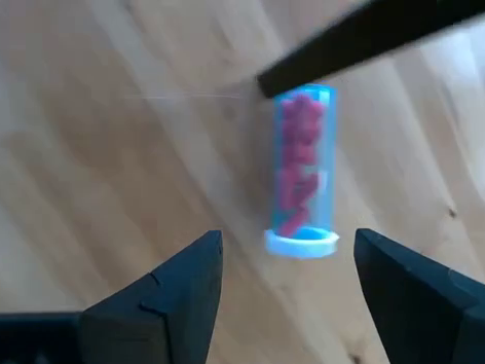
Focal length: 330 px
Q1. The black bar at (386, 24), left of the hand or right of it?
A1. right

Q2. how much do we shift the wrist sideways to center the fingers on the white cap
Round it.
A2. right: 0.01 m

Q3. What is the distance between the camera and the black bar at (386, 24)? Round it.
A3. 0.07 m

Q4. How far do you have to raise or lower the gripper, in its own frame, to point straight at the white cap? Round it.
A4. down: 0.01 m

Q5. What depth would a depth sensor at the camera report for the white cap? Round it.
A5. 0.12 m

